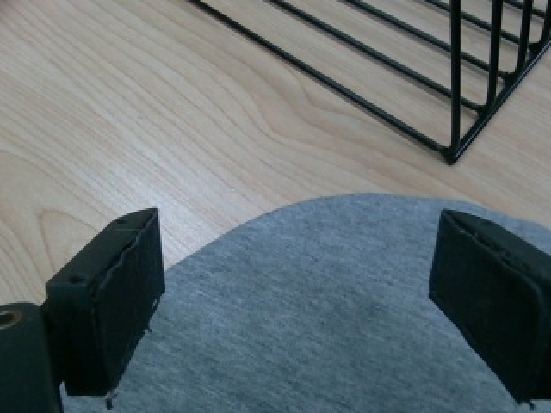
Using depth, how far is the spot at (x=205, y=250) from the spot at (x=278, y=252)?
2.6 centimetres
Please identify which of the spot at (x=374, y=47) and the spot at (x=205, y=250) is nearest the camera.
the spot at (x=205, y=250)
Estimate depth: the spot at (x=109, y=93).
17.9 centimetres
